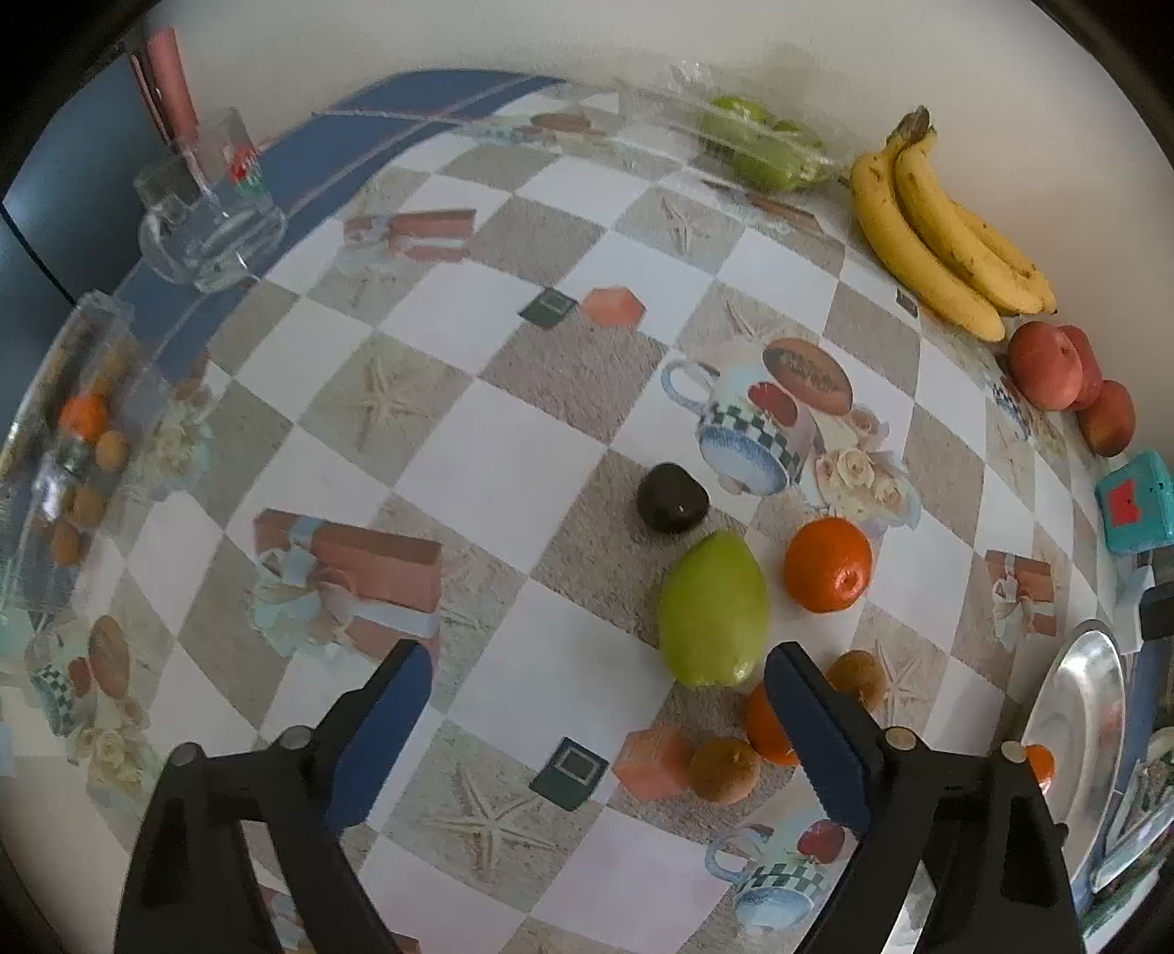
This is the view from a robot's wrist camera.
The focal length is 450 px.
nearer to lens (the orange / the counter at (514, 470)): orange
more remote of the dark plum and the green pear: dark plum
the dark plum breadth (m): 0.027
